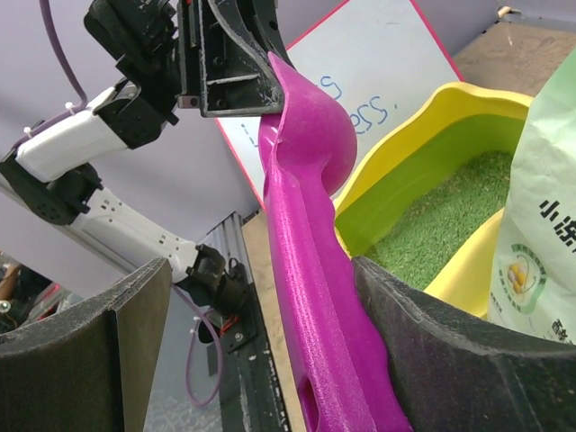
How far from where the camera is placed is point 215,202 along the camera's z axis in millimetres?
969

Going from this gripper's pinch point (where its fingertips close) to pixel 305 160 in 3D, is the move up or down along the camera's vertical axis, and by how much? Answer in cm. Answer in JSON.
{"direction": "up", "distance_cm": 4.1}

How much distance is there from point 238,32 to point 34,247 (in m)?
0.954

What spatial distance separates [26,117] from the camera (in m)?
0.757

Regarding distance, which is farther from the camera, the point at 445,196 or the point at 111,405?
the point at 445,196

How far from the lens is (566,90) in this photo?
0.799 ft

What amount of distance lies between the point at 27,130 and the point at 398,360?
0.566 m

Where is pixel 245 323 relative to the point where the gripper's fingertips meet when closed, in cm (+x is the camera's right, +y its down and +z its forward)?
(-6.8, 17.8, 55.7)

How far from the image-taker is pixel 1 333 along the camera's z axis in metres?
1.545

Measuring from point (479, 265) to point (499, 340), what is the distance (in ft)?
1.098

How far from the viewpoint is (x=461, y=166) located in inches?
24.29

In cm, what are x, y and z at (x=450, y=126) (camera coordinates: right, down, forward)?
(23.0, -12.8, 57.3)

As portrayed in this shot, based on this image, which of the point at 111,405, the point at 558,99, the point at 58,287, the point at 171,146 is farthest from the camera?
the point at 58,287

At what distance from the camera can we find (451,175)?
2.040 ft

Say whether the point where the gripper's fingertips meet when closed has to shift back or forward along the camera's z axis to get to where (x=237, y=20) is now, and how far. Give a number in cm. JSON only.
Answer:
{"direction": "forward", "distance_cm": 11.1}

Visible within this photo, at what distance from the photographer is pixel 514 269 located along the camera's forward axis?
0.281 metres

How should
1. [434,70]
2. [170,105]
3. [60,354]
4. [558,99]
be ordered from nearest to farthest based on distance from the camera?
1. [60,354]
2. [558,99]
3. [170,105]
4. [434,70]

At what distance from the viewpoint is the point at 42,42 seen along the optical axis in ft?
2.288

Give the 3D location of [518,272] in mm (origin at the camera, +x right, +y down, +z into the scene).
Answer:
(158, 39, 276)

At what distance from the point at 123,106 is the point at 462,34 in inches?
30.38

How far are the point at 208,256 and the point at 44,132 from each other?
32.1cm

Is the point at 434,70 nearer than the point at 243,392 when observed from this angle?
No

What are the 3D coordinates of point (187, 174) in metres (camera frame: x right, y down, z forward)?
(-0.238, -0.099, 0.912)

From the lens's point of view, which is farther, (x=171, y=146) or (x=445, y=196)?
(x=171, y=146)

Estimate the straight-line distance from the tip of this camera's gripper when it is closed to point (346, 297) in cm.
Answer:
4.3

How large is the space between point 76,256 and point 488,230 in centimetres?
97.5

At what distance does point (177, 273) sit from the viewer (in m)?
0.637
